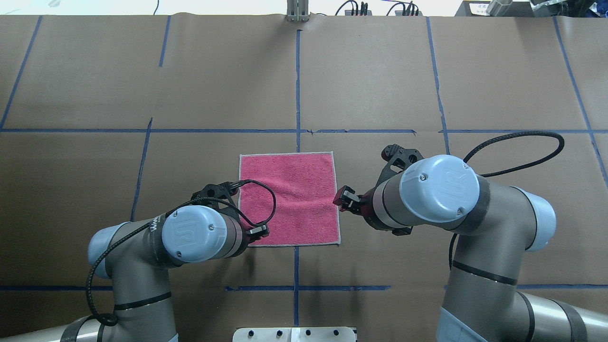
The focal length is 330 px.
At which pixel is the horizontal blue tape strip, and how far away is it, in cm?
(2, 129), 89.0 cm
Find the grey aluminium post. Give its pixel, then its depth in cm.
(297, 10), 98.9 cm
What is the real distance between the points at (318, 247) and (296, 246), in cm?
5.3
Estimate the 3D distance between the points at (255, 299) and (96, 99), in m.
0.71
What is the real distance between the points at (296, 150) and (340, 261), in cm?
30.2
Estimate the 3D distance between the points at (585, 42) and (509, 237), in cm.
100.2
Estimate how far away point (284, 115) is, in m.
0.91
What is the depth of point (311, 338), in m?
0.70
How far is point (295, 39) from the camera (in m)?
1.01
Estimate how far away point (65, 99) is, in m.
0.93
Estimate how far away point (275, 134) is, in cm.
89.2
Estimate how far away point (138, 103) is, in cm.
93.0
